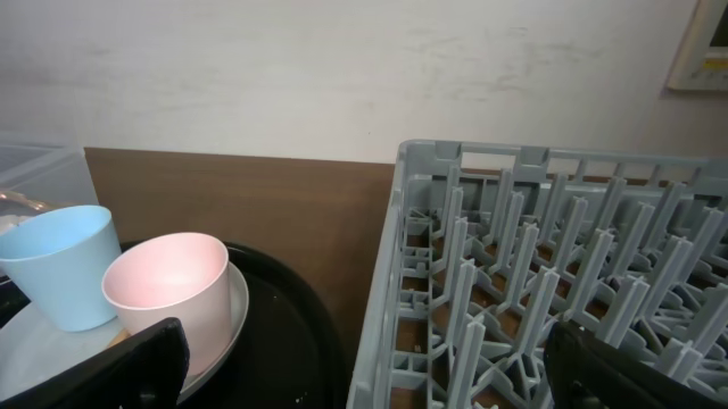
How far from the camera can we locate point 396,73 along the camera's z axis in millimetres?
554

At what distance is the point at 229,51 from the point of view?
57.1cm

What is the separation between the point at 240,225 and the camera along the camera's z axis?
0.459 metres

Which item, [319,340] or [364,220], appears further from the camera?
[364,220]

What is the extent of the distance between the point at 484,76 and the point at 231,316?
0.471 m

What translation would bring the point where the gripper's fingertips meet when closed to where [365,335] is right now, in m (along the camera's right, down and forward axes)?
(0.003, 0.029, 0.085)

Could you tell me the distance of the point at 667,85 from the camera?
0.515 meters

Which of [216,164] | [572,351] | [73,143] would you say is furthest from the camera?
[73,143]

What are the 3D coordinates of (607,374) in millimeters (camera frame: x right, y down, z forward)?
(48, 33, 71)

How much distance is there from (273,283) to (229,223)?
0.500ft

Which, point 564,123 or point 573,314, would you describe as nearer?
point 573,314

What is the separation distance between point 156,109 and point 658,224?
0.729 meters

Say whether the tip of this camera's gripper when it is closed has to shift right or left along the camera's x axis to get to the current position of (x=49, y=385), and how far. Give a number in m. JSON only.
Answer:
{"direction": "left", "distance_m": 0.052}

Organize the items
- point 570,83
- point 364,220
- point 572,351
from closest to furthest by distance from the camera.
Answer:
point 572,351 → point 364,220 → point 570,83

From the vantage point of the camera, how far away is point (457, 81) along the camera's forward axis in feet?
1.797

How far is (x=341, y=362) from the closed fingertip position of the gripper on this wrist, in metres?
0.190

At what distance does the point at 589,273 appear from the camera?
11.58 inches

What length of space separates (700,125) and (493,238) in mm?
401

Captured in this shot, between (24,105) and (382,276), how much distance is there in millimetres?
802

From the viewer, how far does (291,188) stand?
54.9 centimetres

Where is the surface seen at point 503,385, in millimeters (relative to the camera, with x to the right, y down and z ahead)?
(96, 123, 247)

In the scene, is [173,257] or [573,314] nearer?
[173,257]

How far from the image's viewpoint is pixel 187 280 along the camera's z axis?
0.925 ft

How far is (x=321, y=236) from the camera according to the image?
0.439 metres

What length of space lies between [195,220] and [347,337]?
27.3 cm

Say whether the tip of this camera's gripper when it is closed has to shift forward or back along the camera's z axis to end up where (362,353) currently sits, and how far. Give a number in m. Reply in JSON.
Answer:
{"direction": "forward", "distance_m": 0.076}

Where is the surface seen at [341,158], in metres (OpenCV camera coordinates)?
(-0.032, -0.078, 0.631)
